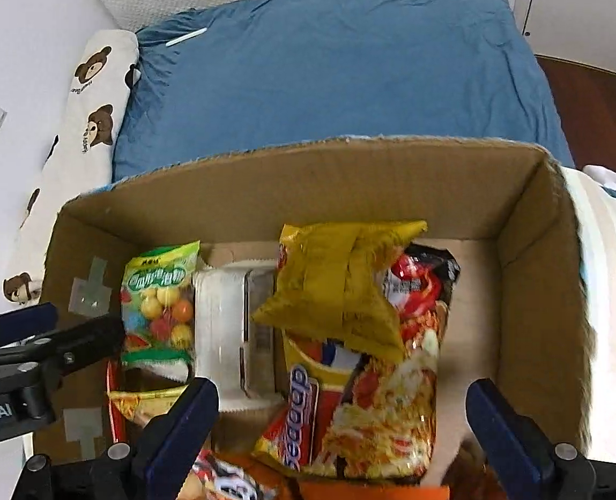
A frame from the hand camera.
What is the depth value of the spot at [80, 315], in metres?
Its depth is about 0.229 metres.
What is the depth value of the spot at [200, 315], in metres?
Its depth is about 0.218 metres.
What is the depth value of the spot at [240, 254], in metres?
Its depth is about 0.244 metres.
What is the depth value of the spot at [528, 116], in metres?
Its depth is about 0.541 metres.
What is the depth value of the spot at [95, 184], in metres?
Its depth is about 0.781 metres.
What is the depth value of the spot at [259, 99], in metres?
Its depth is about 0.768 metres.
